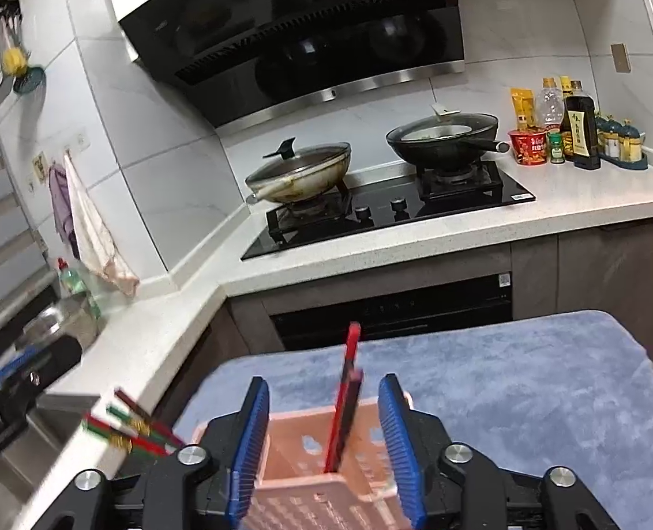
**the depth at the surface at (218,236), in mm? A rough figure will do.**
approx. 1116mm

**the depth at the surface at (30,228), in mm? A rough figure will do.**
approx. 864mm

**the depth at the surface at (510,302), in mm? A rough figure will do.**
approx. 758mm

